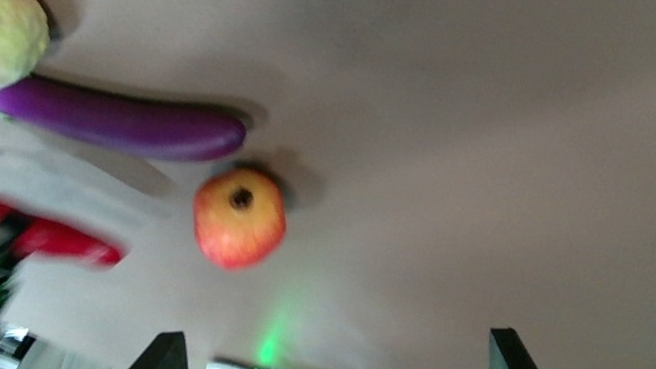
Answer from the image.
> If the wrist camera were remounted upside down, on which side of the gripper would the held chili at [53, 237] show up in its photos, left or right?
right
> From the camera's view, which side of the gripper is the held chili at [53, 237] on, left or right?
left
